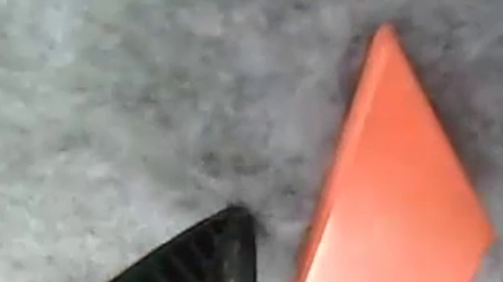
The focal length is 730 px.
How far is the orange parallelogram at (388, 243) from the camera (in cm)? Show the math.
Physical span ≈ 2.5 cm
Edge pixels: (314, 220), (475, 272)
Span in pixels = √((475 - 314)² + (272 - 220)²) = 169 px
Depth = focal length × physical span / span in pixels = 730 × 2.5 / 169 = 10.8 cm
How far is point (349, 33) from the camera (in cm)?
10.3
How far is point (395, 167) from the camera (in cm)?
10.1
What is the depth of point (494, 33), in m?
0.102
